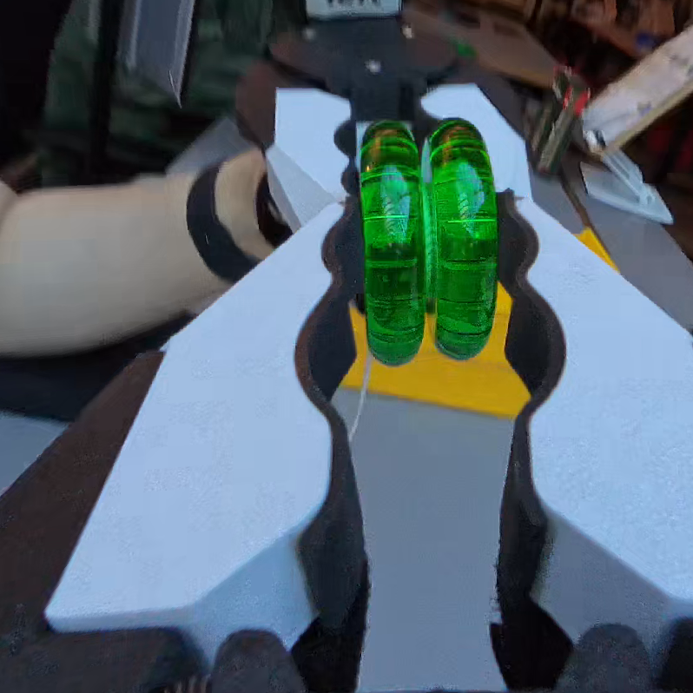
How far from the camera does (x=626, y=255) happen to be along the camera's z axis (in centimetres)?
97.6

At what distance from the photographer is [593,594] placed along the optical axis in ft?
0.225

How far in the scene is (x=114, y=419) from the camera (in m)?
0.089

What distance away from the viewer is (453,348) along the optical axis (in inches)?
5.93

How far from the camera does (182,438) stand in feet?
0.281

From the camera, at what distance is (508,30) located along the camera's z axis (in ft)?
8.453

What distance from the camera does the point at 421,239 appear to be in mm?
142

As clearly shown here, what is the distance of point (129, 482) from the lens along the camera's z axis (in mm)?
82

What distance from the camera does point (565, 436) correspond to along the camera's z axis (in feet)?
0.262
